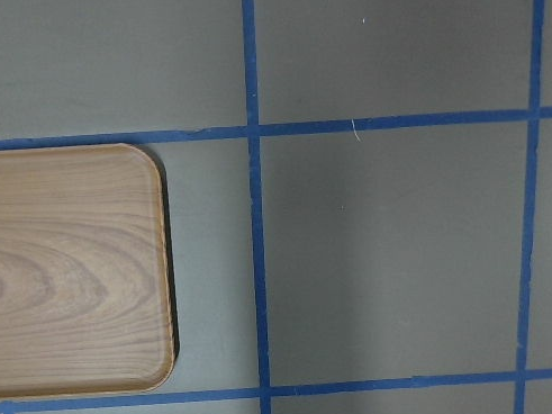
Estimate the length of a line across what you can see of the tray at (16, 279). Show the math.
Physical size ≈ 22.5 cm
Edge pixels: (6, 150), (19, 397)
Size in the image = √((19 − 6)² + (397 − 150)²) = 247 px
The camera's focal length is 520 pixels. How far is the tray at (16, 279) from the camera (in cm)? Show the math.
Distance = focal length × physical size ÷ size in the image = 520 × 22.5 ÷ 247 = 47.4 cm
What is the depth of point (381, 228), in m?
0.462
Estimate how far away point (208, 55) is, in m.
0.433
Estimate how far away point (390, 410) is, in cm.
49.3
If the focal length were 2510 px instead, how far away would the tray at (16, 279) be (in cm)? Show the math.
Distance = focal length × physical size ÷ size in the image = 2510 × 22.5 ÷ 247 = 228.6 cm
